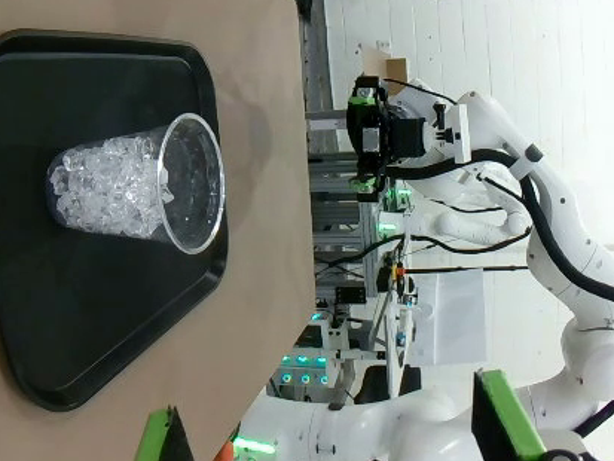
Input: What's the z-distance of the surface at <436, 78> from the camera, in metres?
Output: Roughly 3.571 metres.
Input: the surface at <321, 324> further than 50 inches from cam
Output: yes
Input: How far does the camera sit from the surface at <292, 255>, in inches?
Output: The surface at <292, 255> sits about 35.3 inches away.
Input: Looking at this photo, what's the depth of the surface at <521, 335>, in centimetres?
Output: That's 368.7 centimetres.
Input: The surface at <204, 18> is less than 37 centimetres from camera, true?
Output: no
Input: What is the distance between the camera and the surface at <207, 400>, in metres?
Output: The surface at <207, 400> sits about 0.598 metres away.
